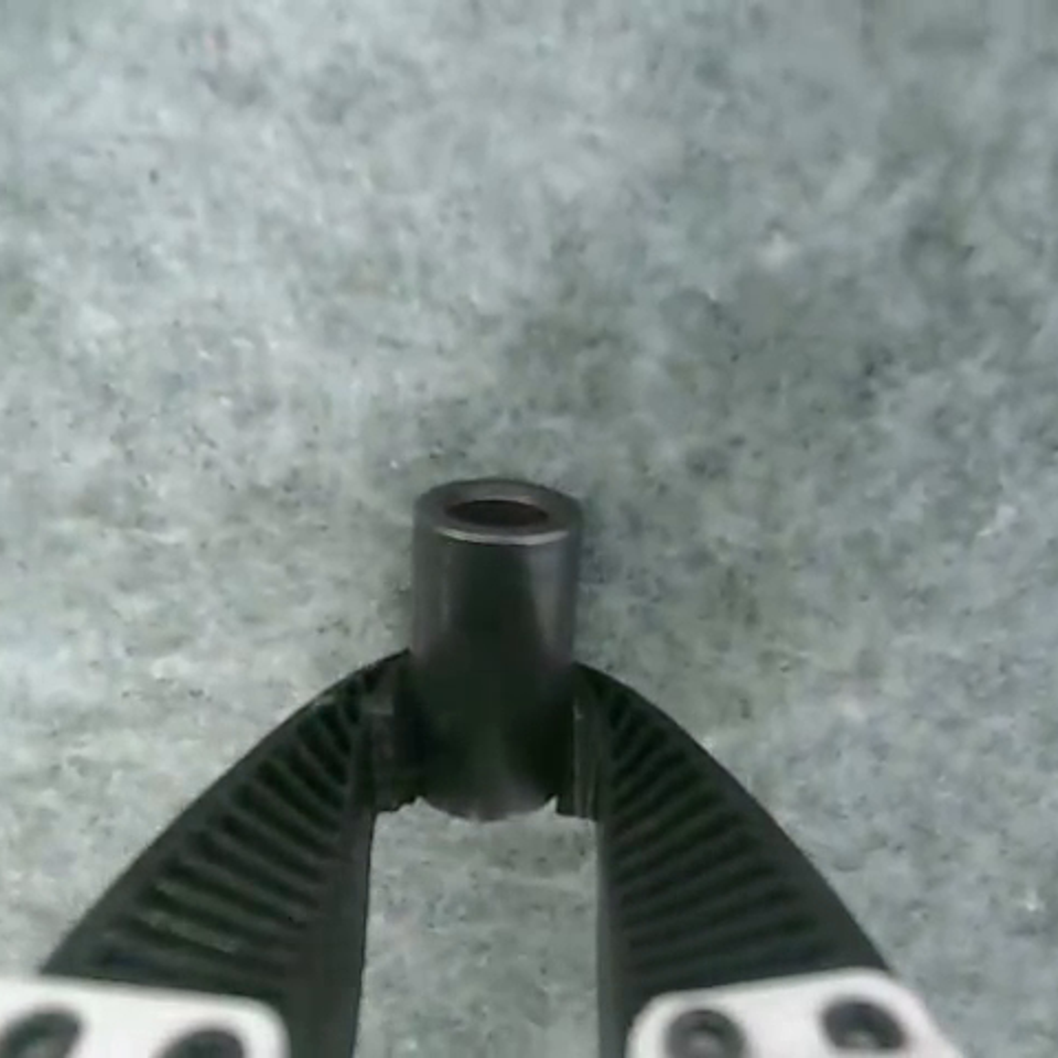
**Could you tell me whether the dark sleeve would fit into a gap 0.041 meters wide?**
Yes.

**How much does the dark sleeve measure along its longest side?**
Roughly 0.040 meters.

